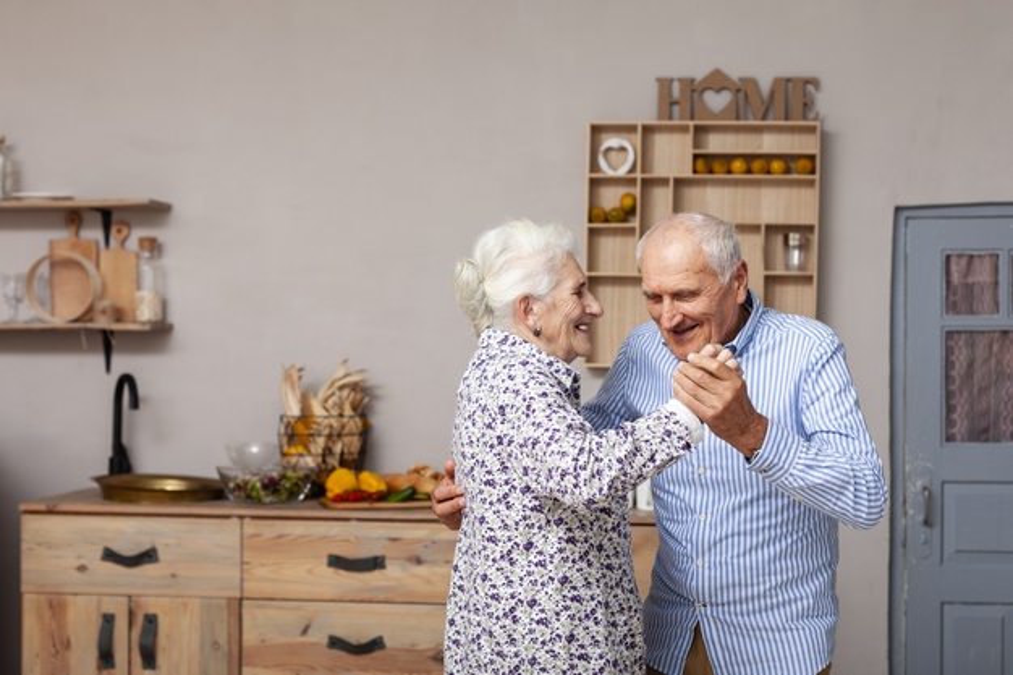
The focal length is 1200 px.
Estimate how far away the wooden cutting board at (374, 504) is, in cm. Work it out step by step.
Edge pixels: (319, 504), (431, 505)
Actual size ≈ 36.0 cm
Apparent size = √((431 − 319)² + (505 − 504)²) = 112 px
Distance = focal length × actual size ÷ apparent size = 1200 × 36.0 ÷ 112 = 385.7 cm
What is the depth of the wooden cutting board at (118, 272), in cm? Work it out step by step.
Edge pixels: (119, 220), (116, 320)
Actual size ≈ 36.5 cm
Apparent size = √((119 − 116)² + (320 − 220)²) = 100 px
Distance = focal length × actual size ÷ apparent size = 1200 × 36.5 ÷ 100 = 438.0 cm
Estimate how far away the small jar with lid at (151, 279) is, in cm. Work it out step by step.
Edge pixels: (150, 236), (150, 323)
Actual size ≈ 31.6 cm
Apparent size = 323 − 236 = 87 px
Distance = focal length × actual size ÷ apparent size = 1200 × 31.6 ÷ 87 = 435.9 cm
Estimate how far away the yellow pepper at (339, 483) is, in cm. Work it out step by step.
Edge pixels: (324, 483), (358, 483)
Actual size ≈ 11.1 cm
Apparent size = 358 − 324 = 34 px
Distance = focal length × actual size ÷ apparent size = 1200 × 11.1 ÷ 34 = 391.8 cm
